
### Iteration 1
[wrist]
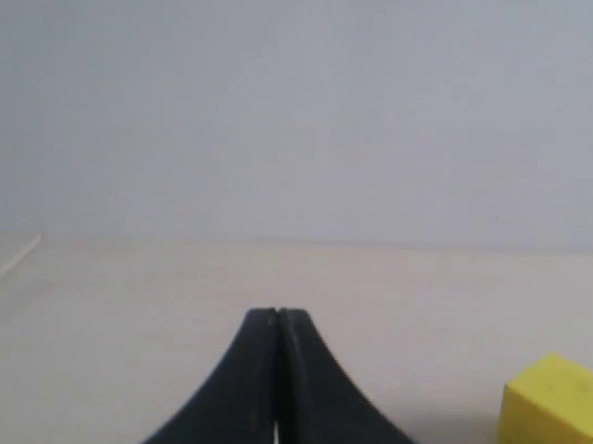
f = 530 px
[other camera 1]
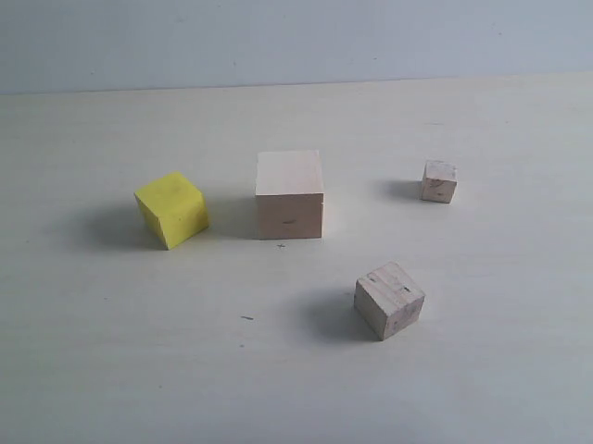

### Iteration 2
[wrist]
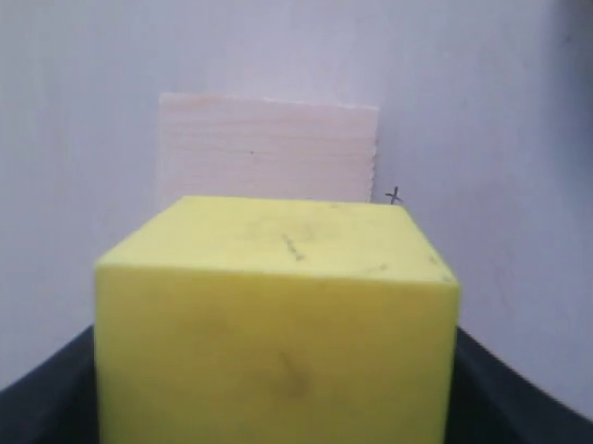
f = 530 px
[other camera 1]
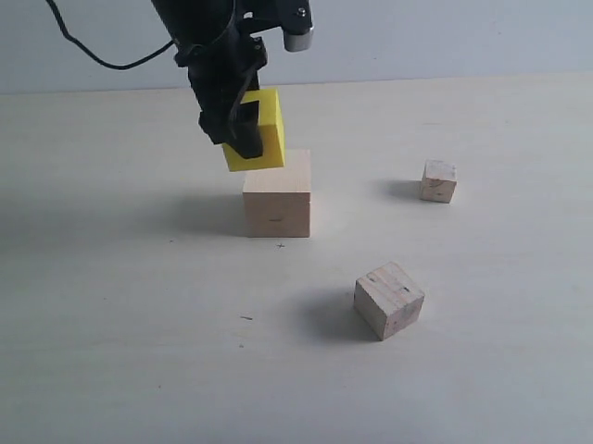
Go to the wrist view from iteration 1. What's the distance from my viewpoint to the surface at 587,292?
about 0.608m
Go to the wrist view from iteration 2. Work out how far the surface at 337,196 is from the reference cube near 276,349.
about 0.101m
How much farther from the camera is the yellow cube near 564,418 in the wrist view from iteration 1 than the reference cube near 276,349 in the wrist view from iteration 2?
0.257m
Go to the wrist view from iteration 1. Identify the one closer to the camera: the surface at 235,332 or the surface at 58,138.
the surface at 235,332
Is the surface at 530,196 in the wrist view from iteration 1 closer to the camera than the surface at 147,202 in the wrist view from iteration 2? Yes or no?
no
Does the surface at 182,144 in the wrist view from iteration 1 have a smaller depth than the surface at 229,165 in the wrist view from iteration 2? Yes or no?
no
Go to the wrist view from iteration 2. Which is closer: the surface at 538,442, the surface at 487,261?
the surface at 538,442
